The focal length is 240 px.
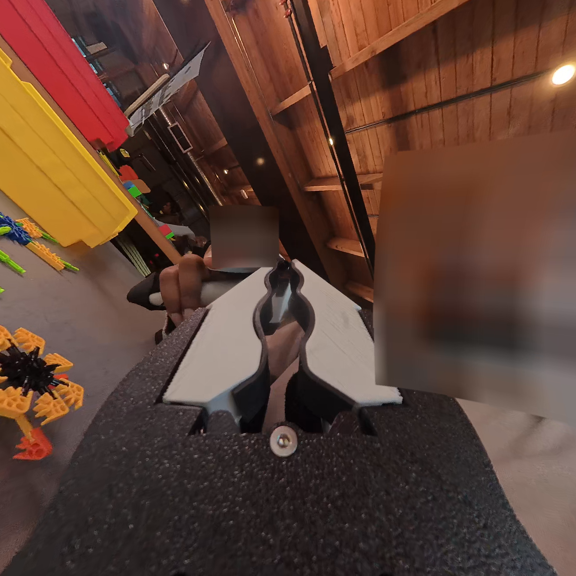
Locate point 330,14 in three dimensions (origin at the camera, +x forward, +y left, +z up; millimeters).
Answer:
(2470, -431, 2795)

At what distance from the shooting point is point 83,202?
0.327 metres

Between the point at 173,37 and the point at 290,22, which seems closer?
the point at 290,22

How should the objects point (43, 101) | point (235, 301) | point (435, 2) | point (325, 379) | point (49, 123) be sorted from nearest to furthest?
point (325, 379), point (235, 301), point (49, 123), point (43, 101), point (435, 2)

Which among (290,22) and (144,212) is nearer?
(144,212)

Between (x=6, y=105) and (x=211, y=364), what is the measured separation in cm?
42.6

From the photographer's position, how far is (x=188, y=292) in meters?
0.221

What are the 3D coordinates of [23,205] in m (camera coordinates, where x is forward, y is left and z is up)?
(0.306, 0.335, 0.105)

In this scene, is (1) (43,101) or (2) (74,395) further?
(1) (43,101)

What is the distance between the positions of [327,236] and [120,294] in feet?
15.445

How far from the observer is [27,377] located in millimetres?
120

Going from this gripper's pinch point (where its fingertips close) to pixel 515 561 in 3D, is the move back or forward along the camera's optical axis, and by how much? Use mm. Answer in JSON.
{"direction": "back", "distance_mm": 113}

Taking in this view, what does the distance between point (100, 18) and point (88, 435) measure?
6915mm

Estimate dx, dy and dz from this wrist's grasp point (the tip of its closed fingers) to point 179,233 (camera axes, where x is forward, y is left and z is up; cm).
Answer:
(70.8, 38.5, 18.0)

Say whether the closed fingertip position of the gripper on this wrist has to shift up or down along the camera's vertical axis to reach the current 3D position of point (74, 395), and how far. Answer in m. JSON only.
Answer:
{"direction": "down", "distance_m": 0.076}

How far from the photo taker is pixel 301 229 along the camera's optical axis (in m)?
4.518

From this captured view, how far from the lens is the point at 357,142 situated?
3218 millimetres

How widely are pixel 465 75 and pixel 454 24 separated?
35.5 centimetres

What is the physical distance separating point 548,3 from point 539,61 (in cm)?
28.7

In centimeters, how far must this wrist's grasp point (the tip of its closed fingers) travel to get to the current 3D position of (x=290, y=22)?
341.3

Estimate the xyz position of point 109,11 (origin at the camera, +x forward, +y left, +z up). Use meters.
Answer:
(4.088, 3.012, 4.672)

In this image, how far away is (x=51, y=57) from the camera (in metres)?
0.486

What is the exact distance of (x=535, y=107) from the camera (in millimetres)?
1798

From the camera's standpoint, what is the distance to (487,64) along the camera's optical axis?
1851 mm

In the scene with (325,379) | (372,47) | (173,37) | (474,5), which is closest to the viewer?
(325,379)

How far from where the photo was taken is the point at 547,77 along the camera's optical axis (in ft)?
5.476

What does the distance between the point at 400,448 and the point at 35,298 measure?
29.4cm
